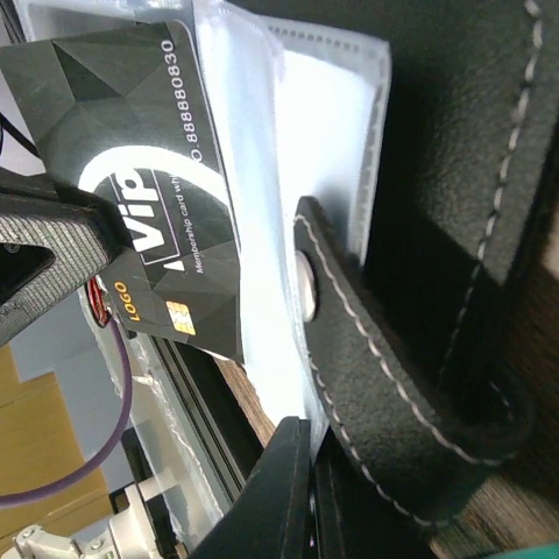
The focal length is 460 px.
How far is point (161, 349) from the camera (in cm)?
26.3
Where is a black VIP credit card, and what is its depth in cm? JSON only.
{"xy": [112, 101], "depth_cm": 10.0}
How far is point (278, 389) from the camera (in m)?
0.10
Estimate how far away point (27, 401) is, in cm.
318.3
